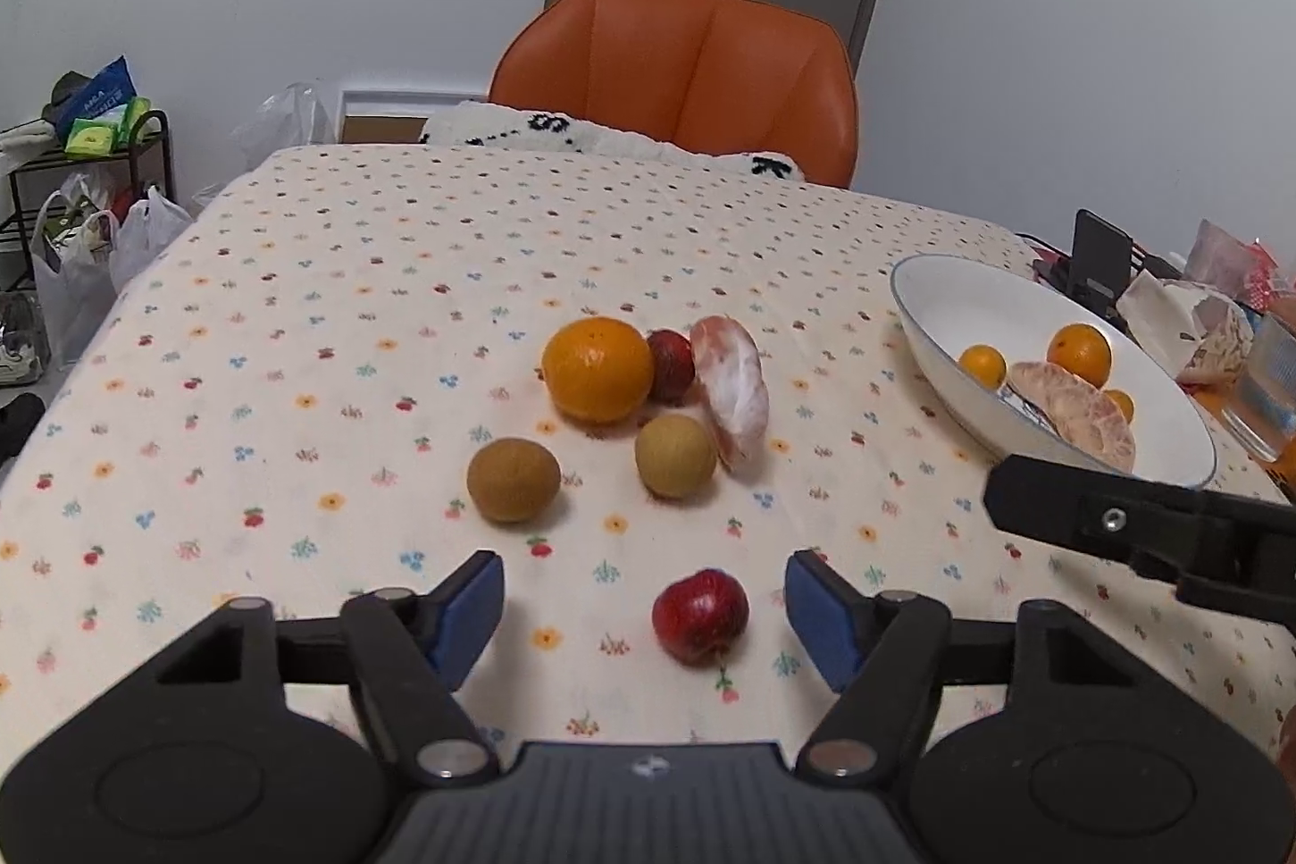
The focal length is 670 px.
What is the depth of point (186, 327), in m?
0.241
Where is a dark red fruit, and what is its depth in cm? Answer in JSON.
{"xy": [672, 351], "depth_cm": 25.4}
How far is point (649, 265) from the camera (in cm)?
36.4
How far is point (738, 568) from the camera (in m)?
0.202
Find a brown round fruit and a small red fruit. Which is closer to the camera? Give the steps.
Brown round fruit: at (513, 476), depth ~ 18.9 cm
Small red fruit: at (701, 613), depth ~ 16.2 cm
Depths: 16.2 < 18.9
Closer: small red fruit
